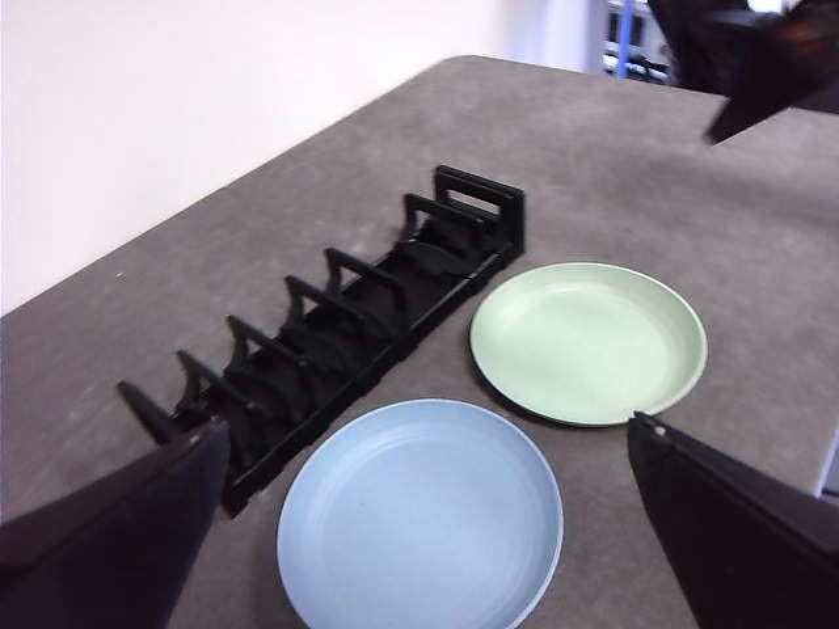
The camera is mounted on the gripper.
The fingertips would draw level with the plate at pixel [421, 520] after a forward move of 24.0 cm.
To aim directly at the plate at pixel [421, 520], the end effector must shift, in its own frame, down.
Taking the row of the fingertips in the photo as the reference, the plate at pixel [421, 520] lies below it.
